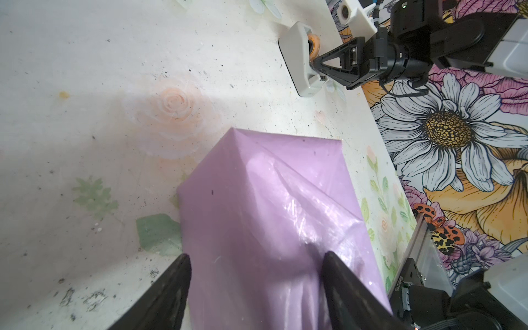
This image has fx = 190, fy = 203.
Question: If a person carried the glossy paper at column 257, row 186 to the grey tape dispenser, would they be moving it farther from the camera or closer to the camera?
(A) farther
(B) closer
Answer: (A) farther

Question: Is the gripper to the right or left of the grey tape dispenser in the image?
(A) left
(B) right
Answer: (A) left

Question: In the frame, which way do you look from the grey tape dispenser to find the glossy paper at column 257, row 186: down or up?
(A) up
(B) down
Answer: (B) down

